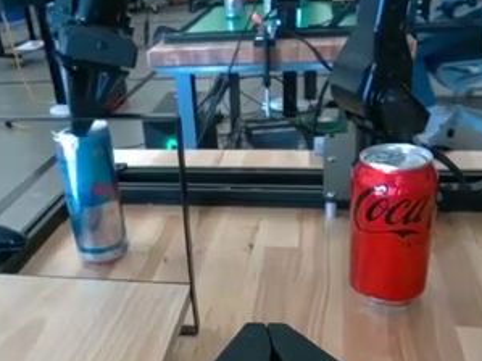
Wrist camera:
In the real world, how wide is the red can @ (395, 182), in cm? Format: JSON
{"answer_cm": 5.8}
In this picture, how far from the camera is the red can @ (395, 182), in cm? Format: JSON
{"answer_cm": 38.4}
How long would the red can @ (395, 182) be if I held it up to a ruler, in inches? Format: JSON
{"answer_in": 5.1}
